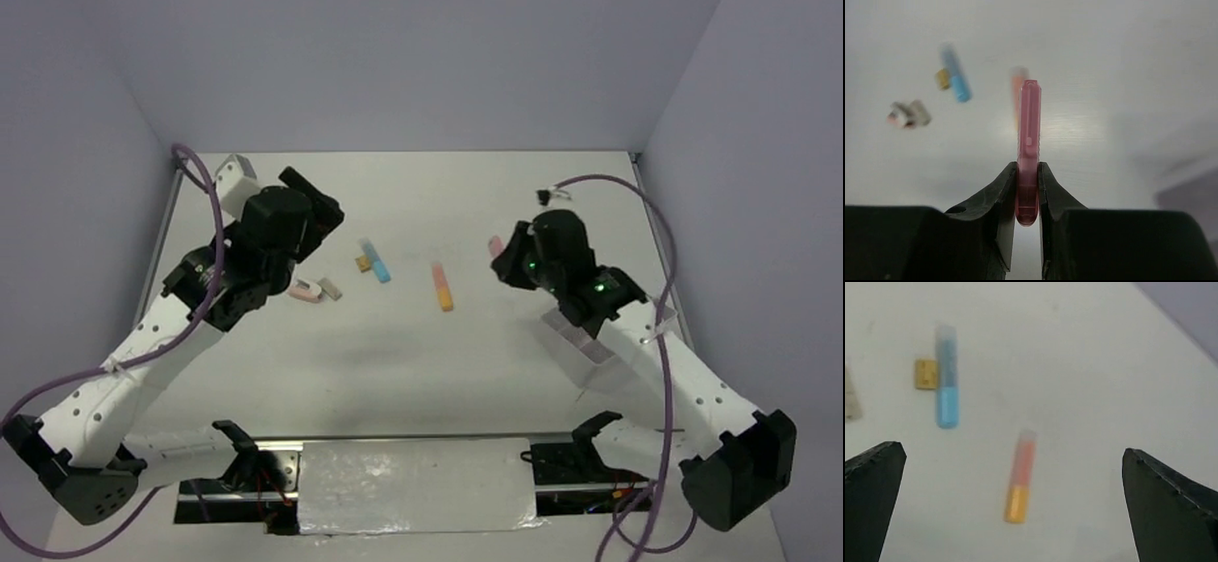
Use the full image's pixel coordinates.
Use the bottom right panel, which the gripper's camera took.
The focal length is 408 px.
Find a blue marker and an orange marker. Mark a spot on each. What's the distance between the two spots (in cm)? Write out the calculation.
Blue marker: at (946, 391), depth ≈ 45.9 cm
Orange marker: at (1019, 480), depth ≈ 50.5 cm
Gap in the image plane ≈ 13.6 cm
Depth gap = 50.5 − 45.9 = 4.6 cm
Distance = √(gap in the image plane² + depth gap²) = √(13.6² + 4.6²) = 14.4 cm
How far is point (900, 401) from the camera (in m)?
0.44
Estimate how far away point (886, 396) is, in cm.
43.3
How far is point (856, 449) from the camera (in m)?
0.41
